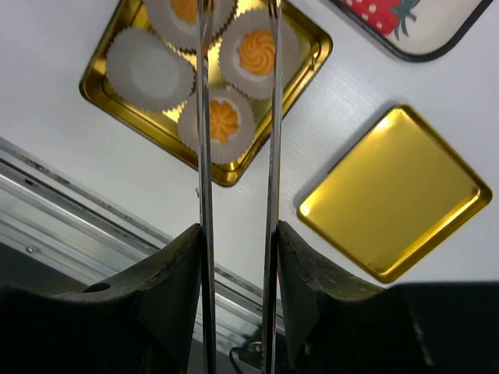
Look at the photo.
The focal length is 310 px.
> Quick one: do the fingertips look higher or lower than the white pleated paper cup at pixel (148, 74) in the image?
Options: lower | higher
lower
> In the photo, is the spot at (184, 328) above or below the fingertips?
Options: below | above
below
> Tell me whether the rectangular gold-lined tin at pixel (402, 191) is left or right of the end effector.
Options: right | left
right
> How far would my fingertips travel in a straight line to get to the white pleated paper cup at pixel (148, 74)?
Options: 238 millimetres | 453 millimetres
238 millimetres
